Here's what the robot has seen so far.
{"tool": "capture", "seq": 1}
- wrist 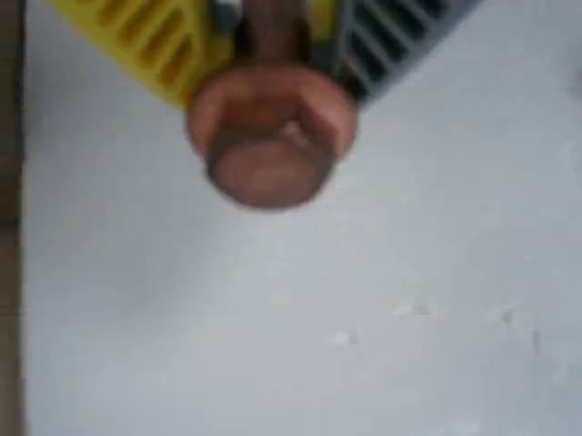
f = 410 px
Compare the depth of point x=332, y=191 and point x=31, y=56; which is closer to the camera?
Point x=31, y=56.
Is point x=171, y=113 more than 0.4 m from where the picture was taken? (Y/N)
N.
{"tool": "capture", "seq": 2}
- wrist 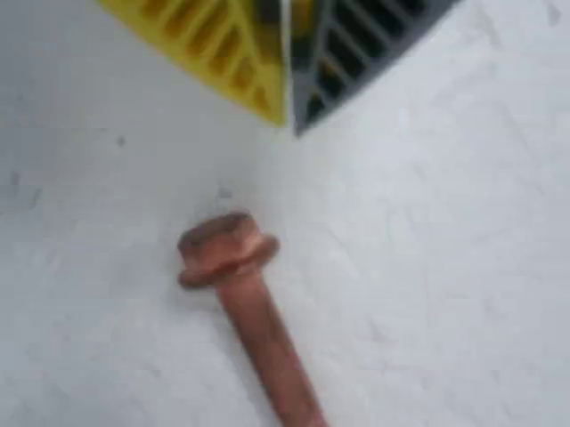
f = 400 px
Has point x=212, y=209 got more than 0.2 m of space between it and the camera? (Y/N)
N.
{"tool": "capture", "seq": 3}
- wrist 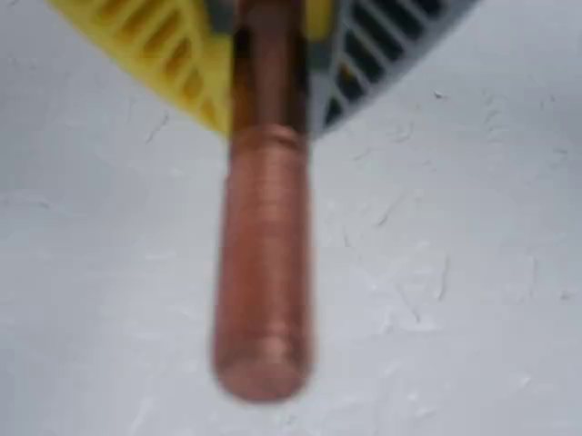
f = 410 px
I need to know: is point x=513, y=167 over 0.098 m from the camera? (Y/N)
Y.
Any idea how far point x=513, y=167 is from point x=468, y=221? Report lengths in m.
Roughly 0.033 m.
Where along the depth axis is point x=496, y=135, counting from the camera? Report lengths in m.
Roughly 0.195 m.
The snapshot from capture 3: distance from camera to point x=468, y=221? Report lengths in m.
Roughly 0.214 m.
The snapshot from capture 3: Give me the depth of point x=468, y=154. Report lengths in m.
Roughly 0.198 m.
